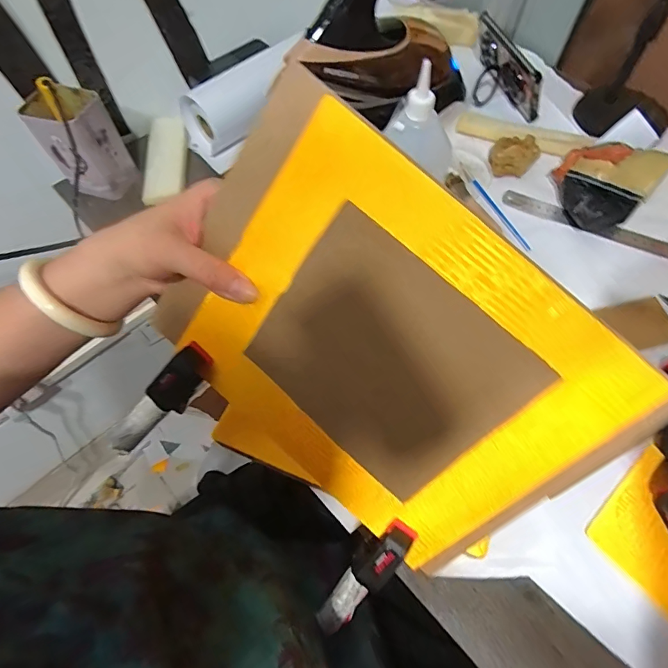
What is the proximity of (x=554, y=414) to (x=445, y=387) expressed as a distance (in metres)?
0.061

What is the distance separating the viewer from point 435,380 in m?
0.254

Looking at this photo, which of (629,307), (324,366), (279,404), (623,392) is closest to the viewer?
(623,392)

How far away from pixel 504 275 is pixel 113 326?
29.4 cm

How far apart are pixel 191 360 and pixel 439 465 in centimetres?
18.4

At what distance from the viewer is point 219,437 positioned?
0.401 m

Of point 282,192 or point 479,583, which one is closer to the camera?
point 282,192

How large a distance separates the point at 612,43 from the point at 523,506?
76.2 cm

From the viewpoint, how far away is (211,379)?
326 mm

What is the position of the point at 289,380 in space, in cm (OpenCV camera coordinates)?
(-3.1, 3.3, 30.2)

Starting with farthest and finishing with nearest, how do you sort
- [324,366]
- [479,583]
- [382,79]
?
[382,79] > [479,583] > [324,366]

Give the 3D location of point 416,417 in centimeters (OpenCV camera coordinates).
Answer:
(5.2, 5.2, 26.6)

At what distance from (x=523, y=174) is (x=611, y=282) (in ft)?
0.631

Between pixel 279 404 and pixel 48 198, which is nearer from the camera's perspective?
pixel 279 404

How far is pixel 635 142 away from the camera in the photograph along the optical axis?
55.0cm

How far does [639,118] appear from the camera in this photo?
533 mm

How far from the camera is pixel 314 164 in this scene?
0.257 meters

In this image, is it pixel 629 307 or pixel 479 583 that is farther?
pixel 629 307

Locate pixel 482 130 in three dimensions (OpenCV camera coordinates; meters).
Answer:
(0.214, -0.290, 0.613)

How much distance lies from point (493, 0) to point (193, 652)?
923 mm

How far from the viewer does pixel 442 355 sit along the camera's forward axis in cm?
24.9

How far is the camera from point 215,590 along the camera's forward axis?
262 mm

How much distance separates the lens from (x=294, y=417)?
31.6cm
